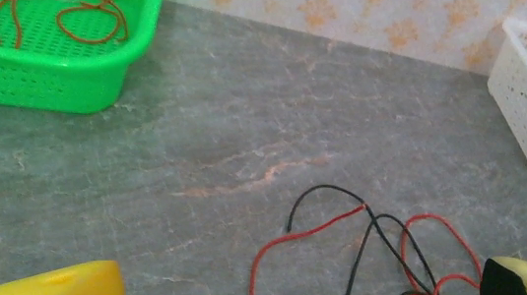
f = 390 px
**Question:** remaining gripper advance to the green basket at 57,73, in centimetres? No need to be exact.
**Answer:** 24 centimetres.

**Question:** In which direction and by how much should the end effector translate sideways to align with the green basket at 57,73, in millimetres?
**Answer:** 201 millimetres left.

